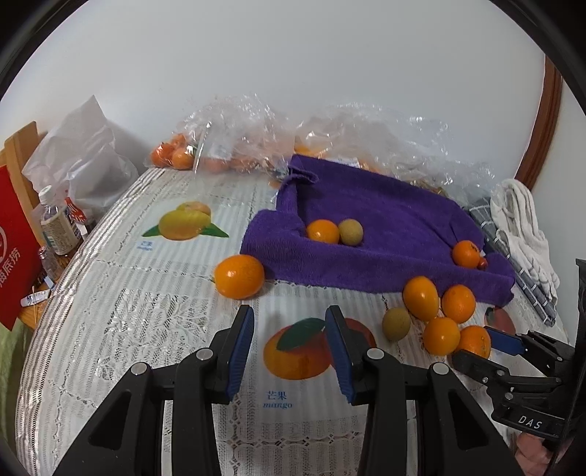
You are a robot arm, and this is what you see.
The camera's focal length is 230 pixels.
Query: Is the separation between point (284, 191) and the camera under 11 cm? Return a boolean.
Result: false
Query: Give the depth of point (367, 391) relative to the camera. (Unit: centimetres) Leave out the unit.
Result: 6.1
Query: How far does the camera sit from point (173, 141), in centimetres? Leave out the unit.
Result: 29.9
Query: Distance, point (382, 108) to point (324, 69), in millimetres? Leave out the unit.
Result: 129
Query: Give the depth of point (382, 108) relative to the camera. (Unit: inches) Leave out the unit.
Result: 12.8
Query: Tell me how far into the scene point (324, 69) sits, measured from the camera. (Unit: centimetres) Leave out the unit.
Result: 29.9
